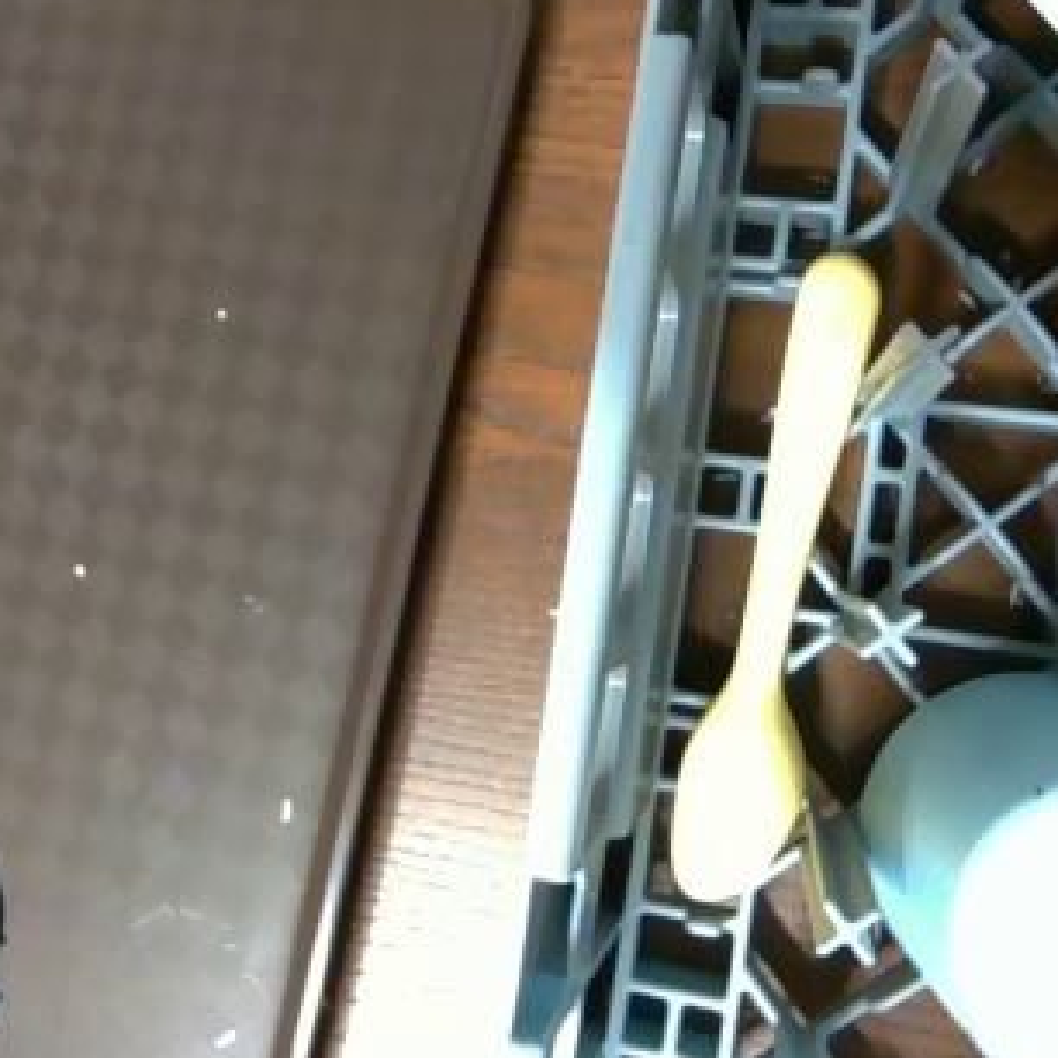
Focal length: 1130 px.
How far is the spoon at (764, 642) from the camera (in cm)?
27.2
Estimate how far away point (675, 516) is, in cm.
25.7
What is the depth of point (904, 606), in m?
0.273
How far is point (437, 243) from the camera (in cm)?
32.1
